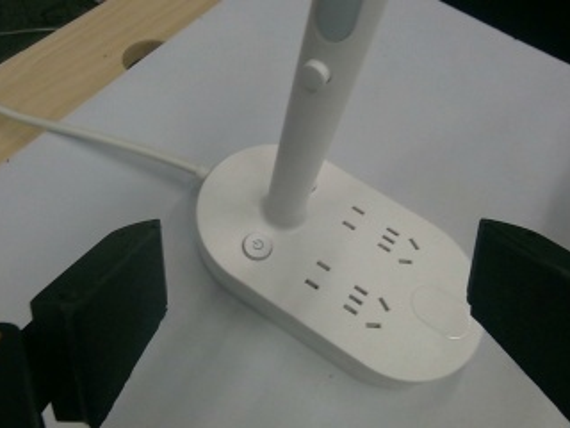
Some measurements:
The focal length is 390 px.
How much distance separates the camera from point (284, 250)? ~21.8 cm.
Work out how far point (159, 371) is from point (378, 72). ~29.2 cm.
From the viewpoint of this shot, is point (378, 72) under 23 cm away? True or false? False.
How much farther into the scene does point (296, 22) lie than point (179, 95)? ~6.1 cm.
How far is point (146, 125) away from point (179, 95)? ~3.7 cm.
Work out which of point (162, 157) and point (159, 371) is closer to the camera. Point (159, 371).
